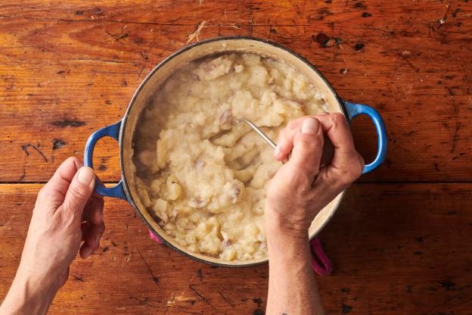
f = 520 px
camera-to-pixel (351, 60) distance: 699 millimetres
the pot rim camera range: 602 millimetres
distance from camera to the cast iron dutch oven: 639 millimetres
pixel (344, 87) camera range: 696 millimetres
